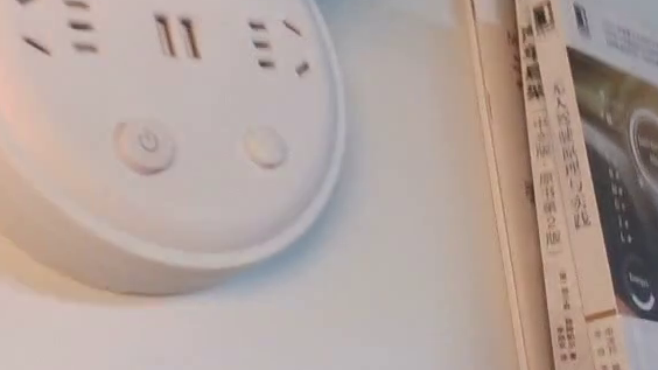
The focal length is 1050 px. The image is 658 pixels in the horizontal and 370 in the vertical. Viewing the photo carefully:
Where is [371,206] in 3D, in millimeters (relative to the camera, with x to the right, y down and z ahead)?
(15, 7, 368)

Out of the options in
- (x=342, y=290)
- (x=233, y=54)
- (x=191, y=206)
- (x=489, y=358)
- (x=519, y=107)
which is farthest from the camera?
(x=519, y=107)

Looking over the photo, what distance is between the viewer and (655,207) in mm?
410

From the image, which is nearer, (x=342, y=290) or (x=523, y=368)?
(x=342, y=290)

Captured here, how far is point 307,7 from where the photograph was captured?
1.104ft

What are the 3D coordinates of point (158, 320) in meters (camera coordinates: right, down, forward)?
(-0.048, 0.038, 0.292)

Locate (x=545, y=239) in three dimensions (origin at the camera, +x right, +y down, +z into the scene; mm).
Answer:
(79, 21, 396)

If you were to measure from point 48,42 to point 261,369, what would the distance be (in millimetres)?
113

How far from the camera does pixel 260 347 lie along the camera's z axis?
1.024 feet

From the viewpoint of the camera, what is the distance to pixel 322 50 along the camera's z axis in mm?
334

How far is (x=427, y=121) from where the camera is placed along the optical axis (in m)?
0.41

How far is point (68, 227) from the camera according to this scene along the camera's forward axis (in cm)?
25.6

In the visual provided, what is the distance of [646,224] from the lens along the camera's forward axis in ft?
1.32

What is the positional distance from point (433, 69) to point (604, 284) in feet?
0.35

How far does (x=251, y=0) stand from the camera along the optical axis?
0.32 m

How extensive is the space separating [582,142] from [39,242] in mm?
210

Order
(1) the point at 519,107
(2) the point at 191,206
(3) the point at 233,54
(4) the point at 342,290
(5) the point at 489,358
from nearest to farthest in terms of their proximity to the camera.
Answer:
(2) the point at 191,206, (3) the point at 233,54, (4) the point at 342,290, (5) the point at 489,358, (1) the point at 519,107

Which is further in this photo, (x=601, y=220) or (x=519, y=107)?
(x=519, y=107)

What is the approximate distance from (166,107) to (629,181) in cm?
19.8

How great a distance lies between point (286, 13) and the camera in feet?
1.08

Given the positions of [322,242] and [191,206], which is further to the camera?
[322,242]

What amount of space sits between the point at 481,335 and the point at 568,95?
0.311 ft

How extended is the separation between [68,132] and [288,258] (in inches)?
3.87
